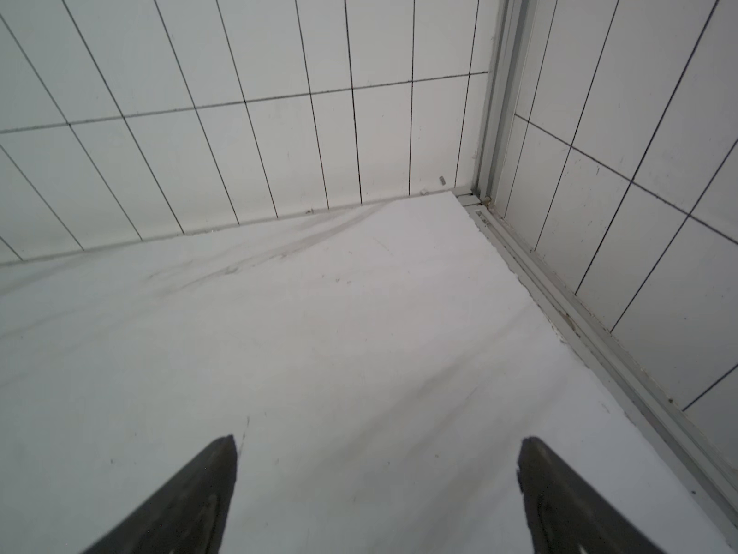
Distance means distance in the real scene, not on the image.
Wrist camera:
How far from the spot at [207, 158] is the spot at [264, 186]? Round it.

Estimated: 3 inches.

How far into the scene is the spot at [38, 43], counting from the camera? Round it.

12 inches or so.

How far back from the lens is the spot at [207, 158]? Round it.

Roughly 16 inches.

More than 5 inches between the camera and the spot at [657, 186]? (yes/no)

Yes.

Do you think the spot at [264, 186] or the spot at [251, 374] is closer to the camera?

The closer one is the spot at [251, 374].

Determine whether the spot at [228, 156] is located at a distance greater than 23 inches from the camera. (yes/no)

No.

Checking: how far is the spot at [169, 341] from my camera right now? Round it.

The spot at [169, 341] sits about 11 inches away.

